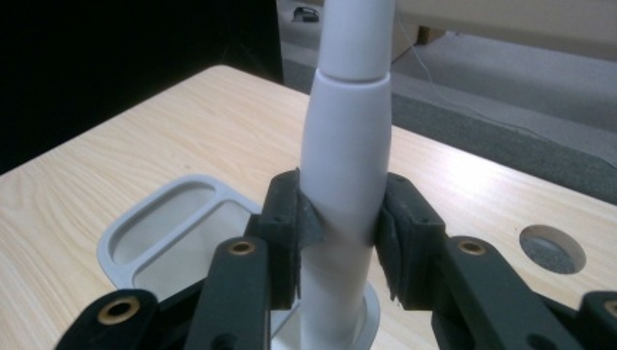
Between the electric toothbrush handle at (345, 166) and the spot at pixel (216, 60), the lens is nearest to the electric toothbrush handle at (345, 166).
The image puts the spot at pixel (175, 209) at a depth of 20cm.
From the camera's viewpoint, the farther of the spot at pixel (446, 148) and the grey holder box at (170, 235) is the spot at pixel (446, 148).
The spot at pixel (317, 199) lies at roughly 8cm from the camera.
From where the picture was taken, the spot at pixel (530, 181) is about 33cm away.
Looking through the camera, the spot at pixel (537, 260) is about 27cm away.
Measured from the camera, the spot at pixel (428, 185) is 33cm away.
